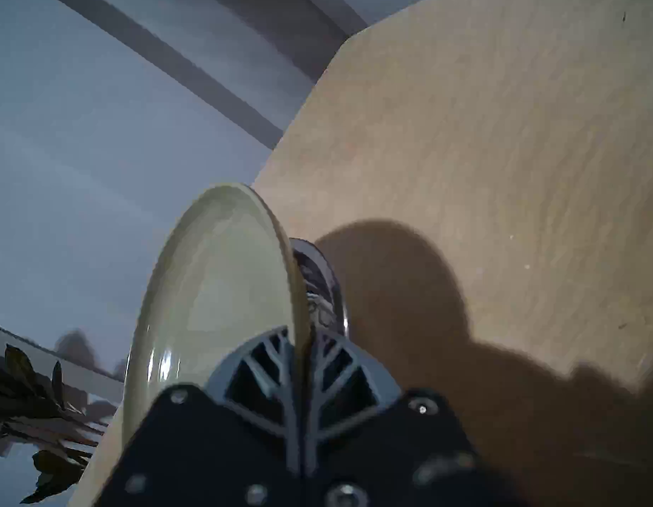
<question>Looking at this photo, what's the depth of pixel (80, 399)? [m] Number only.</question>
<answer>1.29</answer>
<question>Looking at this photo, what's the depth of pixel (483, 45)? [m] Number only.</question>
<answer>0.23</answer>
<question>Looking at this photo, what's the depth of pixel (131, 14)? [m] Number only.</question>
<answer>1.23</answer>
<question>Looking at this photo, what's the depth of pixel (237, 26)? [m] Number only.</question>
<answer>1.45</answer>
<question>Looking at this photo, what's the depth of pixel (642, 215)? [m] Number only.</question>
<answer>0.11</answer>
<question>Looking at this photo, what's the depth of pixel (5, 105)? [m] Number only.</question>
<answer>0.96</answer>
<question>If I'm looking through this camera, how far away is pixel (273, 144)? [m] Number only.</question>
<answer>1.65</answer>
